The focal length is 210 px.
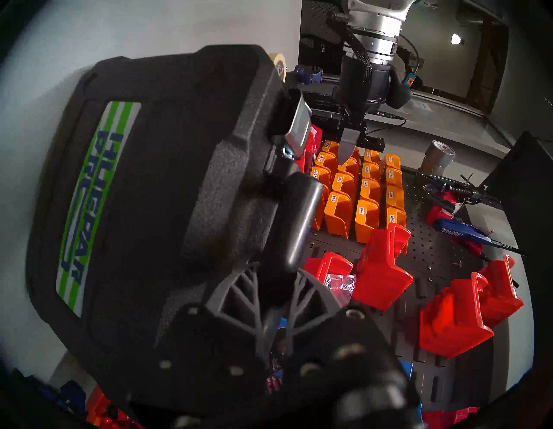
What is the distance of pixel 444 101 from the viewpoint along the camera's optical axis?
1.551m

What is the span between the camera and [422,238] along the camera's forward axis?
550mm

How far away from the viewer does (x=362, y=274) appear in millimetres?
367

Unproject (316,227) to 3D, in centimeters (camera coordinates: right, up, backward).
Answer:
(11.4, -3.8, -55.0)

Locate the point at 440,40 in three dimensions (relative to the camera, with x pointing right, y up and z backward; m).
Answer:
(3.164, 3.255, -2.953)

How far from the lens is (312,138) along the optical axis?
2.010 ft

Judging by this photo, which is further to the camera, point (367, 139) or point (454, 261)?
point (367, 139)

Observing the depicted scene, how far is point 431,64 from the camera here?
3.349m

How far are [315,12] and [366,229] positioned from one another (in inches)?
63.88

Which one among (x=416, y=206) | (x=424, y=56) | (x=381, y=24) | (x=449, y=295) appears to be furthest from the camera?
(x=424, y=56)

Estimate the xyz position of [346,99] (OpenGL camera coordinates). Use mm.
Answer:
(108, 165, -291)

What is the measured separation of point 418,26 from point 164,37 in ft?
16.765

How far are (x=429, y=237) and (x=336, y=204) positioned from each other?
11.36 inches

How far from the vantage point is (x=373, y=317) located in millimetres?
403

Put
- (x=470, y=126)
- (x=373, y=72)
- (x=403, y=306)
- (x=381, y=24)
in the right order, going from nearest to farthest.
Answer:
(x=381, y=24) < (x=373, y=72) < (x=403, y=306) < (x=470, y=126)

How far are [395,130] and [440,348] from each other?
124.7 centimetres

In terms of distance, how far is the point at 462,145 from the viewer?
1.062 meters

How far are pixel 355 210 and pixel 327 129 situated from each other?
1.105 ft

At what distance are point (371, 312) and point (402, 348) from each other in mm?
89

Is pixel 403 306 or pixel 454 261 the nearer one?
pixel 403 306

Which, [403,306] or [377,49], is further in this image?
[403,306]

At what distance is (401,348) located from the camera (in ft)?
1.167

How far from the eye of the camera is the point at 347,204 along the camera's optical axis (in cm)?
55.9
